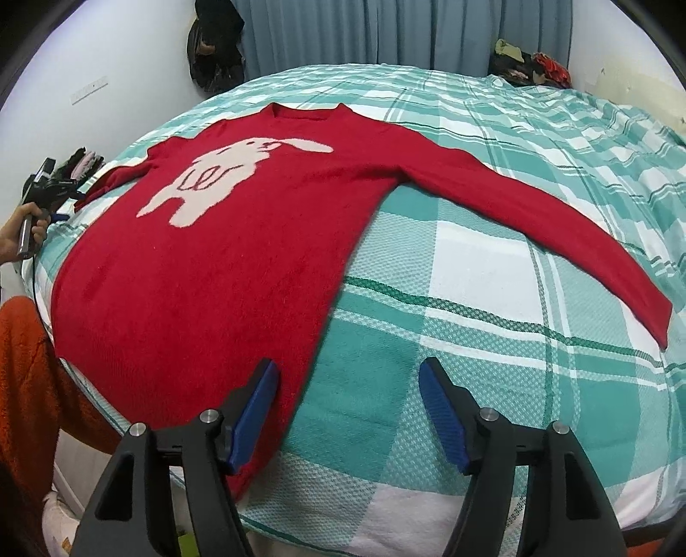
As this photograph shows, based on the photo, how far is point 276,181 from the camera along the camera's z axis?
8.76 inches

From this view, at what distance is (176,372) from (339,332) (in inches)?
3.74

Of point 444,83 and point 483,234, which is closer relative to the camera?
point 483,234

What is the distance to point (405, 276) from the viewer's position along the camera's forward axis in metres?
0.159

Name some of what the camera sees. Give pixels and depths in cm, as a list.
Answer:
- red sweater (240,239): 17.1 cm

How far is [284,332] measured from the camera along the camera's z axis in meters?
0.135

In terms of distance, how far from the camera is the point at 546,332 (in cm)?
13.1

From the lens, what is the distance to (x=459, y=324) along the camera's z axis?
0.138m

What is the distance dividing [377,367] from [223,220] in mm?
158

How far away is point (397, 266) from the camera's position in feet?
0.540

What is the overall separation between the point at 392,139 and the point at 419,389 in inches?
12.12

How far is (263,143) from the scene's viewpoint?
28.6cm

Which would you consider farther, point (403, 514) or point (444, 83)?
point (444, 83)

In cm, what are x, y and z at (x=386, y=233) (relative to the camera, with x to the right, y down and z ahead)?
(2.8, -4.4, 18.6)

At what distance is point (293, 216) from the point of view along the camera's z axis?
189mm

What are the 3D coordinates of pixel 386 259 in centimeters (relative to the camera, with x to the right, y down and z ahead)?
(2.5, -2.2, 16.9)

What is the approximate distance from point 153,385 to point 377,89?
0.766 metres

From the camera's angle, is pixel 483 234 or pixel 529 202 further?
pixel 529 202
